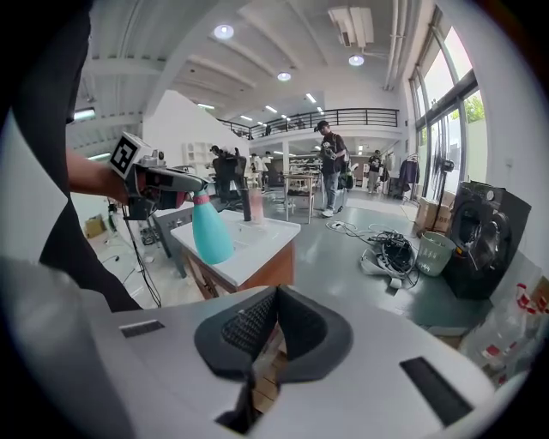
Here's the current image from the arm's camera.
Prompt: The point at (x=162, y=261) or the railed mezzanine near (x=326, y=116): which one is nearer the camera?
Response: The point at (x=162, y=261).

